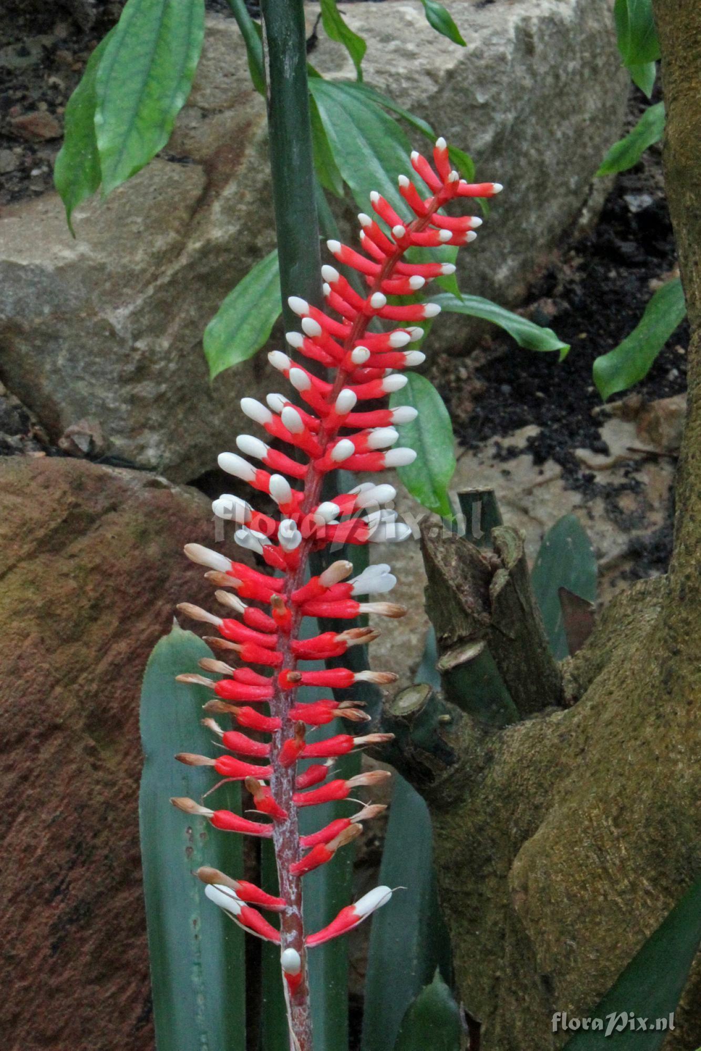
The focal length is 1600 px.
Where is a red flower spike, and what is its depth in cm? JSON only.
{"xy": [299, 536], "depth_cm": 62.3}
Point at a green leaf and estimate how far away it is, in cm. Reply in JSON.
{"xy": [81, 141], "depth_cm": 85.4}
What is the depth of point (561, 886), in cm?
69.6
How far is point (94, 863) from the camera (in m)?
0.86
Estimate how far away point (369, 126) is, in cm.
82.2
